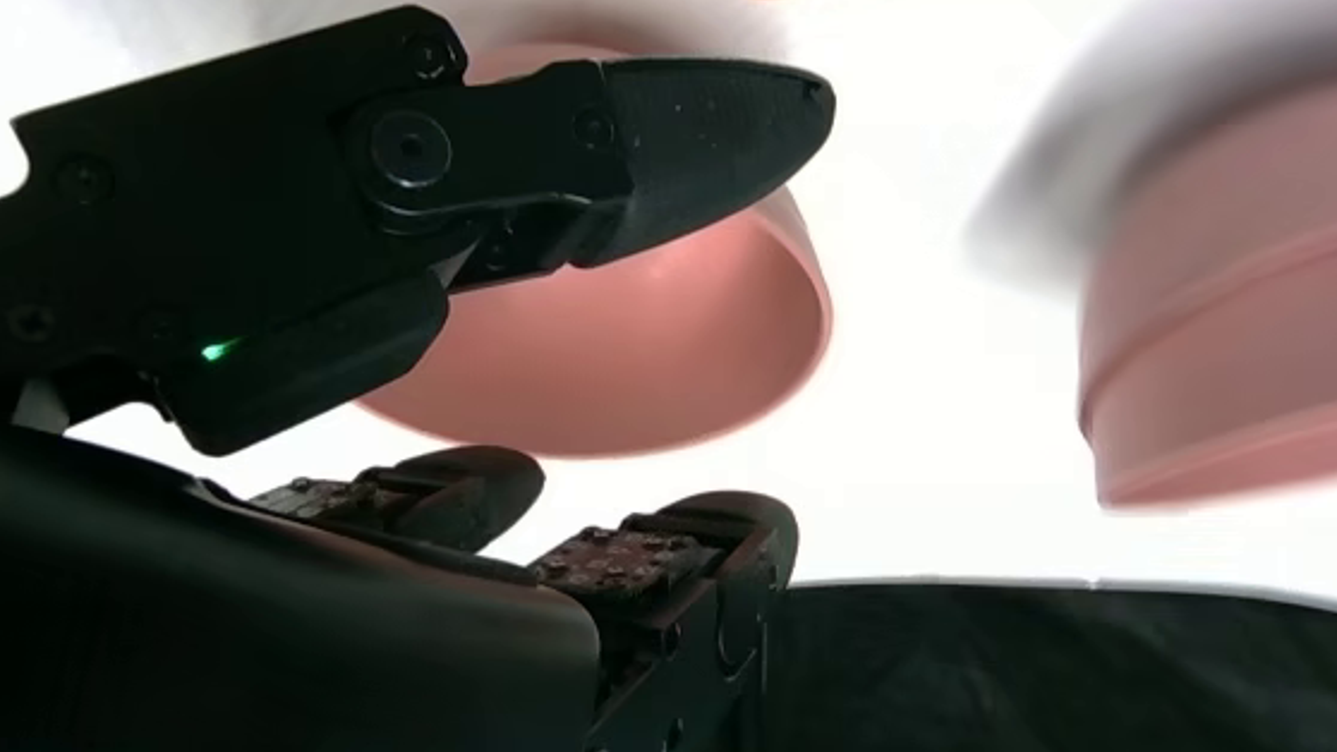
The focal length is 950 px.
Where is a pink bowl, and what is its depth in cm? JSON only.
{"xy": [1232, 295], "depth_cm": 21.1}
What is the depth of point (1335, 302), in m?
0.196
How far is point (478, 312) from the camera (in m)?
0.285
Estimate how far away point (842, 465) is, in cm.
42.3
